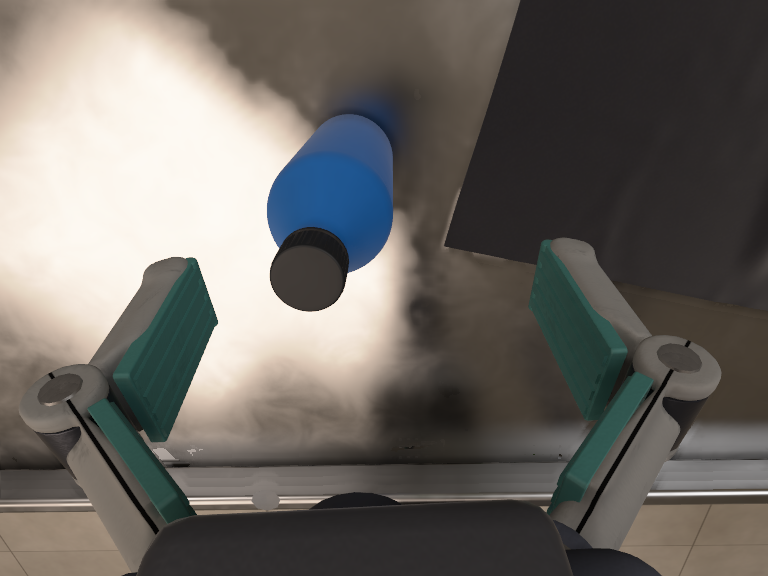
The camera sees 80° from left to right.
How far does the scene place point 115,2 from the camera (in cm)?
32.5

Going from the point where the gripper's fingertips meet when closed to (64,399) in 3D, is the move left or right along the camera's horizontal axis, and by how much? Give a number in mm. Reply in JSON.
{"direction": "left", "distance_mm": 57}

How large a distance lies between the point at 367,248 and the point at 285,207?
0.044 metres

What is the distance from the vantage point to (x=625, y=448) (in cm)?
7.7

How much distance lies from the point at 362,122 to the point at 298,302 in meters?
0.193

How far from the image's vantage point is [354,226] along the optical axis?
0.698ft

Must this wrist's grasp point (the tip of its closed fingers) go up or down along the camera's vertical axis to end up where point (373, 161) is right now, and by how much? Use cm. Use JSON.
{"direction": "up", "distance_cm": 6.7}

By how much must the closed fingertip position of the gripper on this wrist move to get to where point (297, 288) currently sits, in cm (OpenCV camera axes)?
(-3.0, 0.2, 4.5)

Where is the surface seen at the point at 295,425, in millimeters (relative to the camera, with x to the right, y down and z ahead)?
(-99, 154, 514)

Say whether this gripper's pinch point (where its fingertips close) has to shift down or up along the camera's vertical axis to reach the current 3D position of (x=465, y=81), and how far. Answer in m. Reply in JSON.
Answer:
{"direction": "up", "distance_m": 0.154}

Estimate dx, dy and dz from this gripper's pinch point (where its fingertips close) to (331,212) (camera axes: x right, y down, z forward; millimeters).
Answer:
(-20, -32, 70)

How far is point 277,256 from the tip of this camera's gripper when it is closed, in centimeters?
5.5

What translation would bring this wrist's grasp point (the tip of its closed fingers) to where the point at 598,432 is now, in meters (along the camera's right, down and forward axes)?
(0.041, 0.027, -0.057)

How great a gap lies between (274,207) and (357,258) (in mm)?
49

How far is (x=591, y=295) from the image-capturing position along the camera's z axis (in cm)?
10.7

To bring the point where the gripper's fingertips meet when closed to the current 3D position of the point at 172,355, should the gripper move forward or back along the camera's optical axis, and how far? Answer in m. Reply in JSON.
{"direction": "back", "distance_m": 0.025}

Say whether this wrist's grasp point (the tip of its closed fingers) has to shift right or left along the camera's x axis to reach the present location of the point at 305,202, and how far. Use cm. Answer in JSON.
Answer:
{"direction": "left", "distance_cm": 3.2}

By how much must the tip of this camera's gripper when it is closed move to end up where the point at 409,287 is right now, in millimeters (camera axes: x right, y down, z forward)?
(28, 2, 293)

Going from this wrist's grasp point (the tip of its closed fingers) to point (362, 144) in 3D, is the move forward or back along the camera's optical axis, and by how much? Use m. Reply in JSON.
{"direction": "forward", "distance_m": 0.131}

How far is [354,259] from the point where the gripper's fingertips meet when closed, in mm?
89
